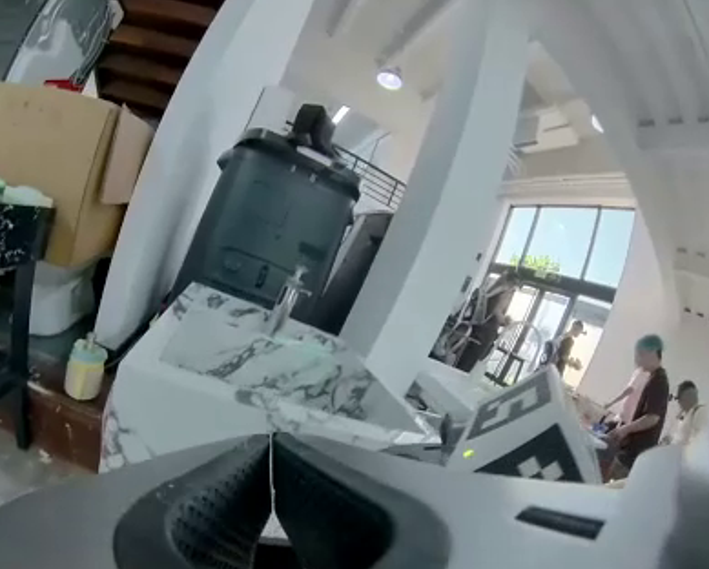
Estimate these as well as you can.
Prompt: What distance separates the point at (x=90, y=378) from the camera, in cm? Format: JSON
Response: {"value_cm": 53.0}

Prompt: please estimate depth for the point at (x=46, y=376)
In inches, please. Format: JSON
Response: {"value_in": 18.9}

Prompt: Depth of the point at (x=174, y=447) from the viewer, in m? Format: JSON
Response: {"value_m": 0.214}

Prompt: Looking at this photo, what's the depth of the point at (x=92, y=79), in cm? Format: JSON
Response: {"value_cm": 133.8}

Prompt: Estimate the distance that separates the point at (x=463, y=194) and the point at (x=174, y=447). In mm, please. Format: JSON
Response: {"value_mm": 936}

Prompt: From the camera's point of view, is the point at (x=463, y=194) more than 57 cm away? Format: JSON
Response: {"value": true}

